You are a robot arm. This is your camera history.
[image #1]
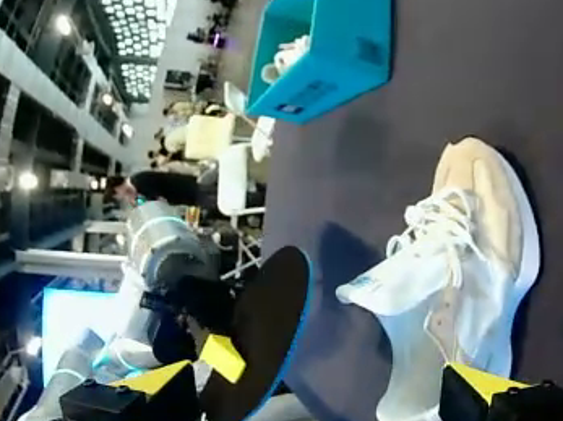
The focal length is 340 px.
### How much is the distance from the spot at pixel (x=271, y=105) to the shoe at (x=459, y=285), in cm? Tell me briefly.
They're about 58.2 cm apart.

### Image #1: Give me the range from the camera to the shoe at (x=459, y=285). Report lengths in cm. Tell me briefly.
Around 22.7 cm.

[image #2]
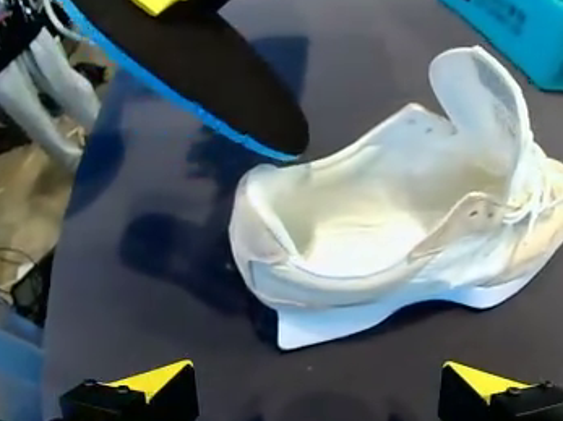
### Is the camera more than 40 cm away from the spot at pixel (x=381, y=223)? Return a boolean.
false

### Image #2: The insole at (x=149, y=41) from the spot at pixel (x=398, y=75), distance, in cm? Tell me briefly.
Estimated: 36.8 cm.

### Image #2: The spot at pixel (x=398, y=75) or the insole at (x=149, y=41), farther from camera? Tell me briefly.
The farther one is the spot at pixel (x=398, y=75).

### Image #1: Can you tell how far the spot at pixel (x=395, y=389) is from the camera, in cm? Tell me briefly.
Around 27.9 cm.

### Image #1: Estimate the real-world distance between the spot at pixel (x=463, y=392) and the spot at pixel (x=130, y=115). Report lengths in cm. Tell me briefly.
Roughly 880.1 cm.

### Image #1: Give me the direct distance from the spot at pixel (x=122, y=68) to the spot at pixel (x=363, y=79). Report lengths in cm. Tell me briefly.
Around 871.1 cm, point to point.

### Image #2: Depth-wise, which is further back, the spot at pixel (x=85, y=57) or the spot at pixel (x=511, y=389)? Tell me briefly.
It would be the spot at pixel (x=85, y=57).

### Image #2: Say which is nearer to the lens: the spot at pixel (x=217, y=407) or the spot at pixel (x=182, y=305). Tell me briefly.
It looks like the spot at pixel (x=217, y=407) is nearer.

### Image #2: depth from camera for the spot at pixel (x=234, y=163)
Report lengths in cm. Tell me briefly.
It's roughly 33.9 cm from the lens.

